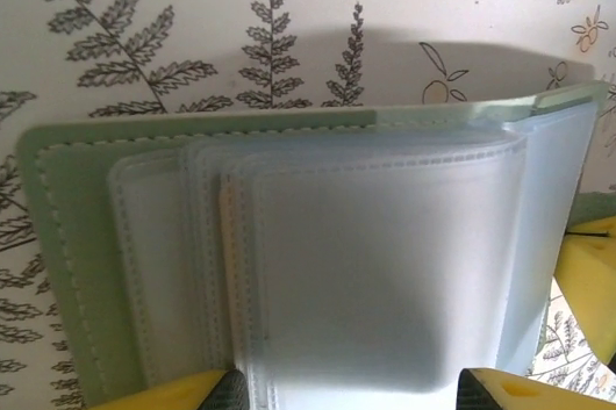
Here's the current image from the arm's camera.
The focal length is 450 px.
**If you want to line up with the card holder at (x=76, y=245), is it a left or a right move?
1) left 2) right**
1)

